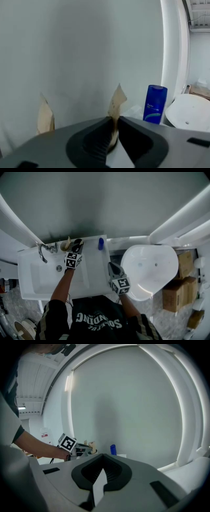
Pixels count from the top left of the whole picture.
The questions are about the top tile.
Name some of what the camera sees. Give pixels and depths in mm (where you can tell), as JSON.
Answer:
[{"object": "toothbrush", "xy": [117, 100]}, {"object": "blue bottle", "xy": [155, 103], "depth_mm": 182}]

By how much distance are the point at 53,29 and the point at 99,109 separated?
0.374 meters

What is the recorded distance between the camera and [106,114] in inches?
16.25

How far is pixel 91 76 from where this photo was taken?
0.318m

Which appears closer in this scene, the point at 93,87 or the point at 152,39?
the point at 93,87

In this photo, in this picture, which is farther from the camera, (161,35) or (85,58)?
(161,35)

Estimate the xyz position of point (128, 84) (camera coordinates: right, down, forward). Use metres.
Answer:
(0.141, 0.004, 0.466)

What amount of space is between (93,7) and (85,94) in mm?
360

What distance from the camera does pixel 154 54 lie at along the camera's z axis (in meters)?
0.605

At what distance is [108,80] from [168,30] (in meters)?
0.973

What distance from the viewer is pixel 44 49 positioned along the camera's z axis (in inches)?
7.92

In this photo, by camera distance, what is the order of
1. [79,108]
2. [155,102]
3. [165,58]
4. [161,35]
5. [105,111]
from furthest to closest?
1. [165,58]
2. [161,35]
3. [105,111]
4. [79,108]
5. [155,102]

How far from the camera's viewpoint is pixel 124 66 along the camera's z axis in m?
0.411

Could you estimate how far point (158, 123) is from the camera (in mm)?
193

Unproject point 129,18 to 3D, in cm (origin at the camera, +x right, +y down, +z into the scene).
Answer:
(13.6, -38.3, 35.7)

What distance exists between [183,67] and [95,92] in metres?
1.888

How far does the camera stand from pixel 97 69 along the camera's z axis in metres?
0.327

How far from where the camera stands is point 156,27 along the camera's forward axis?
55.9 cm
